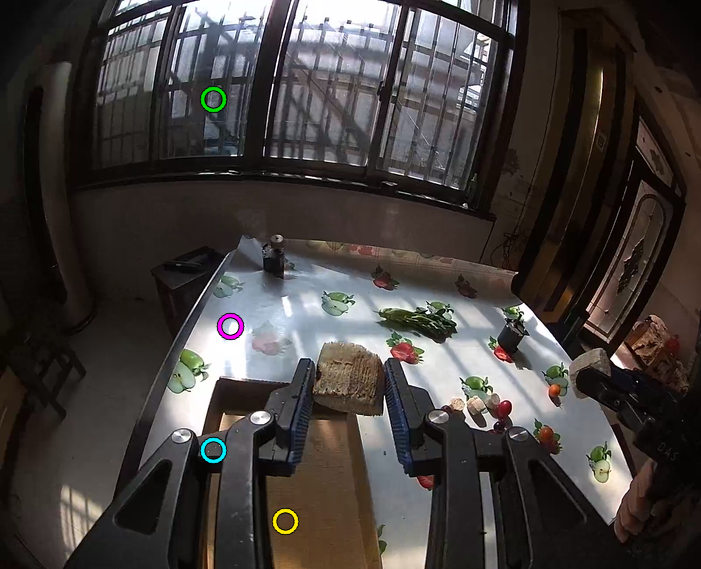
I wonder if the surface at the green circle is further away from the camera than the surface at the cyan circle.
yes
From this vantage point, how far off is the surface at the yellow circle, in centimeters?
roughly 23.2 centimetres
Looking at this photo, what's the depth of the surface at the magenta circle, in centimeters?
roughly 49.6 centimetres
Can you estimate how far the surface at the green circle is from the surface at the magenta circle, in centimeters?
roughly 129.0 centimetres
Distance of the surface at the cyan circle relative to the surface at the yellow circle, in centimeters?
roughly 28.7 centimetres
